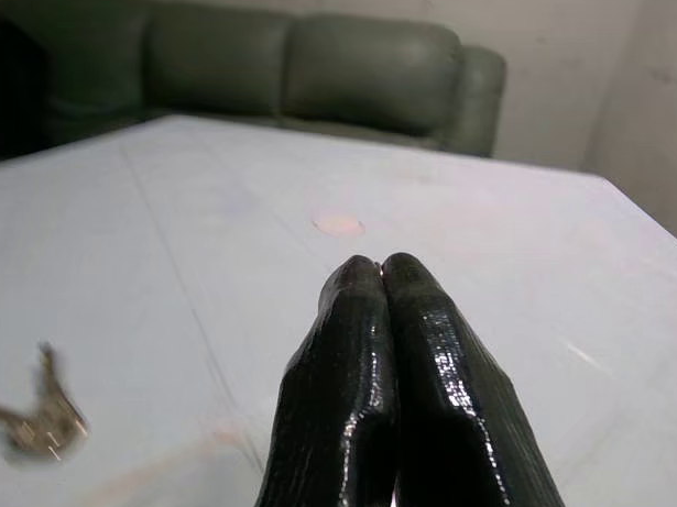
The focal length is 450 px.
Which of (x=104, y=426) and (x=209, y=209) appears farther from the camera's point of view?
(x=209, y=209)

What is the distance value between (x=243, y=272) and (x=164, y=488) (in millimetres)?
179

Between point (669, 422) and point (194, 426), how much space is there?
0.254m

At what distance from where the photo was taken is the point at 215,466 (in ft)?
0.624

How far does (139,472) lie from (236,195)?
1.123 ft

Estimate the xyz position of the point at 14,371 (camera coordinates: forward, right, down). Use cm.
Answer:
(22.4, -16.3, 5.9)

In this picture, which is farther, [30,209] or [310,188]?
[310,188]

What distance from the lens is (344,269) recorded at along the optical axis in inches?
3.82

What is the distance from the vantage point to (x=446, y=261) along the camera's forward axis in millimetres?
396

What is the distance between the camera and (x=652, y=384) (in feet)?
0.901

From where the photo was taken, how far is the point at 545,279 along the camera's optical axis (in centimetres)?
38.6

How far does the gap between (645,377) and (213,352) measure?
26.8cm

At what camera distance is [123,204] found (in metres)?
0.434

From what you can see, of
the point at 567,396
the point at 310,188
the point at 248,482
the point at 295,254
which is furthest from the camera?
the point at 310,188

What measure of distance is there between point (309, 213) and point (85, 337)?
10.01 inches

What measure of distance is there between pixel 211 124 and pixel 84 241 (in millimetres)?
563

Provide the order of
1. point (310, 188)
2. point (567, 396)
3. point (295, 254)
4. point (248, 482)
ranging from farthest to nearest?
point (310, 188)
point (295, 254)
point (567, 396)
point (248, 482)

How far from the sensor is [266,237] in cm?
40.0

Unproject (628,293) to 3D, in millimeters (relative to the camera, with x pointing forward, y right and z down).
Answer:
(384, 251, 35)

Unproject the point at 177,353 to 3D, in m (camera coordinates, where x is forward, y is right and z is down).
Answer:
(0.250, -0.090, 0.056)

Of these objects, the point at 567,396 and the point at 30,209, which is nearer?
the point at 567,396

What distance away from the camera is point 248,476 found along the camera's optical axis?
0.615 feet

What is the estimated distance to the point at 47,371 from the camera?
226 mm
